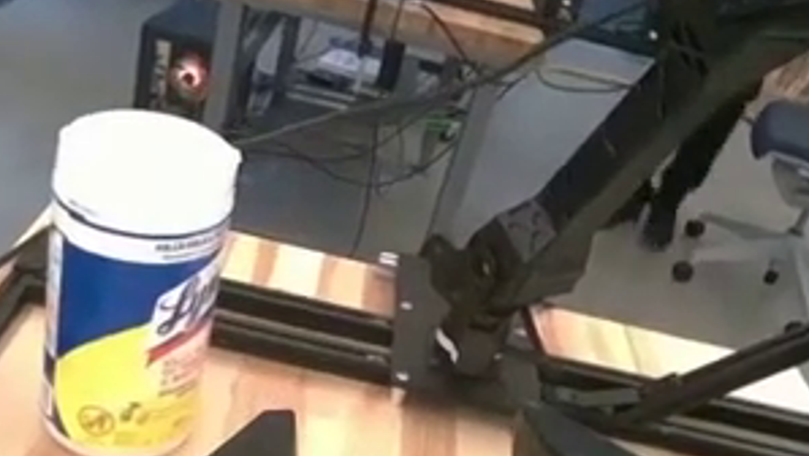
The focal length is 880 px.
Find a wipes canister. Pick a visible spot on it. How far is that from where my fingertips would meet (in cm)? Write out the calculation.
Where the fingertips would meet: pixel (415, 425), depth ~ 11.0 cm
Wipes canister: pixel (145, 180), depth ~ 49.4 cm
Forward = object depth - fingertip depth = 49.4 - 11.0 = 38.4 cm
Right of the fingertips ~ -11.6 cm
Down from the fingertips ~ -7.0 cm
Total distance = sqrt(forward**2 + right**2 + down**2) = sqrt(38.4**2 + (-11.6)**2 + (-7.0)**2) = 40.7 cm
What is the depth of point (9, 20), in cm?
364.6
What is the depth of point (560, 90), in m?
4.247
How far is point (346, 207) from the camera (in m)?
2.702
